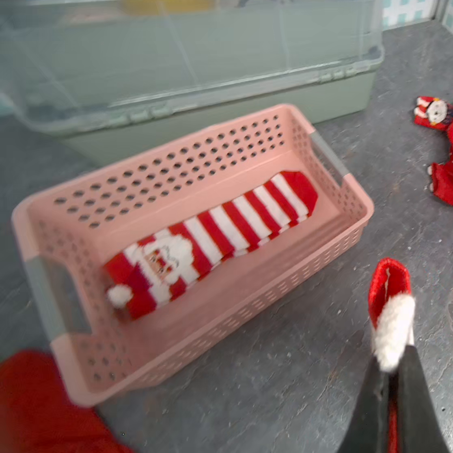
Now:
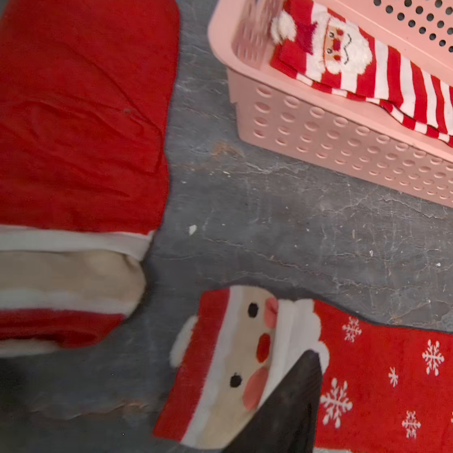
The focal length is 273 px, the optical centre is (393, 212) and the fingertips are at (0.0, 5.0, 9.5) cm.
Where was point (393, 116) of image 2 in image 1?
[238, 256]
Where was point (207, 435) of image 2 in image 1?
out of view
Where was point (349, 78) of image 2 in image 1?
[188, 273]
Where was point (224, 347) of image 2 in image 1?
out of view
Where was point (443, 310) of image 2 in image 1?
[361, 335]
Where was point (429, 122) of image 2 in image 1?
[263, 235]
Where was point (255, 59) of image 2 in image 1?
[119, 337]
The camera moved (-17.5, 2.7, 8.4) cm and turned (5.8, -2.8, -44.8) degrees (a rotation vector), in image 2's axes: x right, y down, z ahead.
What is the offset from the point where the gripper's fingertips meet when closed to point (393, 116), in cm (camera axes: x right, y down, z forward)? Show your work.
In image 1: (238, 256)
Lens distortion: small
Without the rotation = (238, 256) rotated by (-5.8, 2.8, 44.8) degrees = (258, 166)
Shift in x = 258 - 393 = -135 px
Pixels from centre = 258 - 393 = -135 px
Depth = (focal length * move right - pixels from centre * move ahead) / shift = (273 * (-17.5) - (-135) * 8.4) / (-135) = (-4777.5 - (-1134)) / (-135) = -3643.5 / (-135) = 27.0 cm
Right of the camera ≈ 0.0 cm
Down from the camera ≈ -8.9 cm
Offset = (right, down, depth) - fingertips = (0.0, -8.9, 27.0) - (0.0, 5.0, 9.5) = (0.0, -13.9, 17.5) cm
Would closing now pinch that exact spot? no
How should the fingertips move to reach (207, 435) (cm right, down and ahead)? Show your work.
In image 1: out of view, so can't triangulate
Estimated depth ≈ 14.0 cm
Right of the camera ≈ -9.6 cm
Down from the camera ≈ 10.7 cm
Offset = (right, down, depth) - fingertips = (-9.6, 10.7, 14.0) - (0.0, 5.0, 9.5) = (-9.6, 5.7, 4.5) cm
Would closing now pinch that exact spot? no
